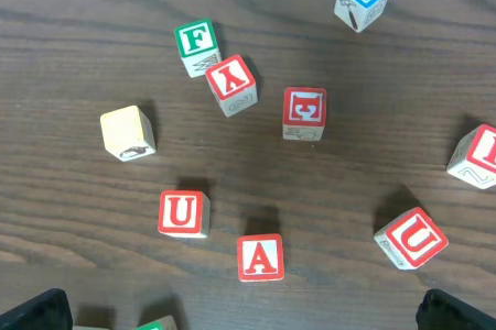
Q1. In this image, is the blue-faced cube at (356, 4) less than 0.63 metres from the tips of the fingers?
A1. Yes.

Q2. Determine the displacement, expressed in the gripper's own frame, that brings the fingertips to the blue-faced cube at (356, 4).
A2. 0.091 metres to the right; 0.077 metres up; 0.242 metres forward.

